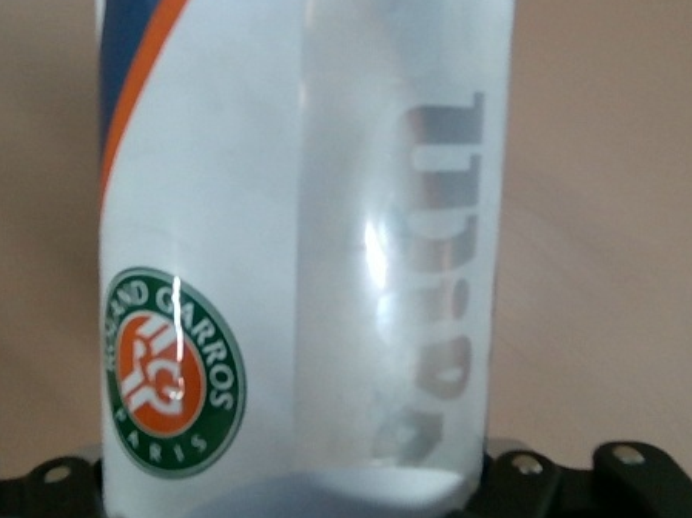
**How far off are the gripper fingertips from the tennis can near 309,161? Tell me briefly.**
The gap from the gripper tips to the tennis can near 309,161 is around 10.0 cm.

